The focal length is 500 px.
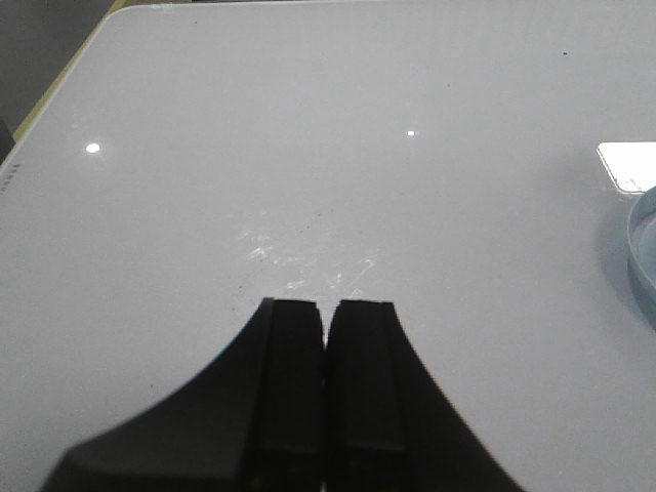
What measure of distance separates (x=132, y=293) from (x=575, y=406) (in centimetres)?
32.6

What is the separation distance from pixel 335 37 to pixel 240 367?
2.133 feet

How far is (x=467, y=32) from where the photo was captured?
0.661 metres

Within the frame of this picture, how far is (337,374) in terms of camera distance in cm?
8.6

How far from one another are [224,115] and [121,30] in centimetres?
28.0

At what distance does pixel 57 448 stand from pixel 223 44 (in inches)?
20.52

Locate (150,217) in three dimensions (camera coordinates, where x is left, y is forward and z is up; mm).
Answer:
(162, 456, 5)

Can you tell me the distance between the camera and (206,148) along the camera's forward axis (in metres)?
0.523

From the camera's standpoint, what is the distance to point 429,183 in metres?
0.467

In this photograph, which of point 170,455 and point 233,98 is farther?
point 233,98

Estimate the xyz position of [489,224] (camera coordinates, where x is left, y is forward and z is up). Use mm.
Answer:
(-137, 429, -2)

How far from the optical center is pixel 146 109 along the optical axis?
57.8 centimetres

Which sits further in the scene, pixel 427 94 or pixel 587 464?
pixel 427 94

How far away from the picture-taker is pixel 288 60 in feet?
2.087

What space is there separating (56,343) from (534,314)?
1.145 feet

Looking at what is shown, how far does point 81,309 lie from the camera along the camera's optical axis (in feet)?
1.282

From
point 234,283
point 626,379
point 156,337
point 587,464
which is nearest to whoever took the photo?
point 587,464

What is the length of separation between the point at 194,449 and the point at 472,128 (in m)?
0.503

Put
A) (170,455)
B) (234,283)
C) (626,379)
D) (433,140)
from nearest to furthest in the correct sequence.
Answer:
(170,455) → (626,379) → (234,283) → (433,140)

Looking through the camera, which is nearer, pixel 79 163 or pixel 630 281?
pixel 630 281

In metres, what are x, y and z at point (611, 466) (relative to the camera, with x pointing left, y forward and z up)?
(-0.164, 0.294, -0.142)

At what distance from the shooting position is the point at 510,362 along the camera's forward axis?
1.124 feet

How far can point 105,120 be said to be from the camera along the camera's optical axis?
566mm
